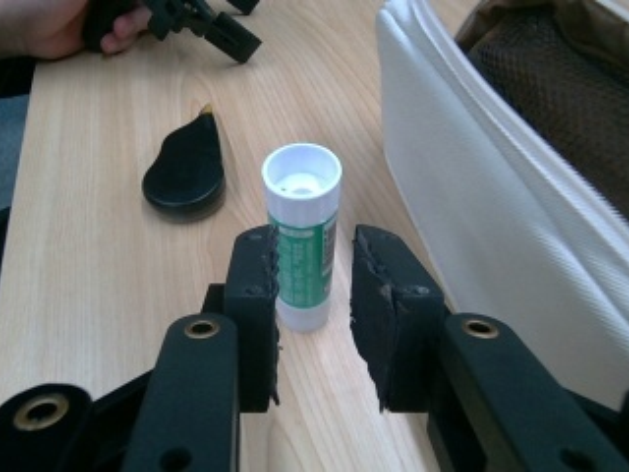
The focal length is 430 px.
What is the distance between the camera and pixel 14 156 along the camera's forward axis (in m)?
1.183

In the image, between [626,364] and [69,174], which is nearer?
[626,364]

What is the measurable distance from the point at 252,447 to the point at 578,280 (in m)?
0.133

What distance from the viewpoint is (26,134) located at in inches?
11.51

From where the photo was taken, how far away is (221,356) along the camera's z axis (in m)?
0.063

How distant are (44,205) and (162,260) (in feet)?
0.309

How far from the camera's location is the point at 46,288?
0.216 metres

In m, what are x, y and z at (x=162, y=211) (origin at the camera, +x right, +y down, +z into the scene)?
(-0.086, -0.014, 0.234)

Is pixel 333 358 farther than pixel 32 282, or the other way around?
pixel 32 282

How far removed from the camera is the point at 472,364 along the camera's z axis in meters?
0.067

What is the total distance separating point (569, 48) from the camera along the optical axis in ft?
0.619

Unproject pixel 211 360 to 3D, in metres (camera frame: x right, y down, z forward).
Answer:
(-0.015, 0.018, 0.062)

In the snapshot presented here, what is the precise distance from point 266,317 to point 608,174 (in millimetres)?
163

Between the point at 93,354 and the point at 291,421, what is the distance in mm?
100

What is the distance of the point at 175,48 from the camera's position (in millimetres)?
360

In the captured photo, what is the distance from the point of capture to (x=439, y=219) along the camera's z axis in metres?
0.205

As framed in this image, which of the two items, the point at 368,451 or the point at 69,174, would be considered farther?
the point at 69,174

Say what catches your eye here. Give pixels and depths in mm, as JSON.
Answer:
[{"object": "stick", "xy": [303, 235], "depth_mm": 143}, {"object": "pouch", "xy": [551, 197], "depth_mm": 123}]
